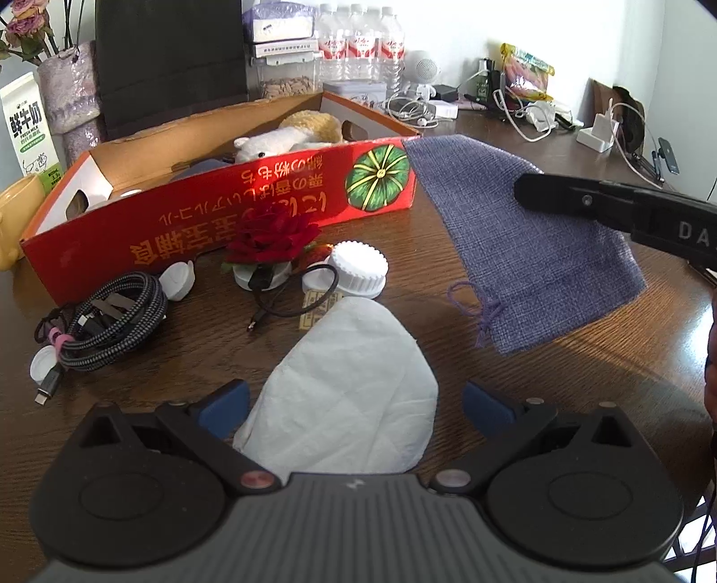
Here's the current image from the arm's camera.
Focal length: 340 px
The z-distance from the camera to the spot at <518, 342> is 15 cm.
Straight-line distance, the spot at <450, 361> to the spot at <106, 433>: 17 cm.
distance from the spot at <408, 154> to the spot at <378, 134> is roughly 13 cm
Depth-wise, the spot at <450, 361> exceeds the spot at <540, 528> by 14 cm.
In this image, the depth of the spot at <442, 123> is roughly 54 cm.
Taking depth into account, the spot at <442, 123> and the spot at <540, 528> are 62 cm apart.
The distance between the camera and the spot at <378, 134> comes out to 30 cm.
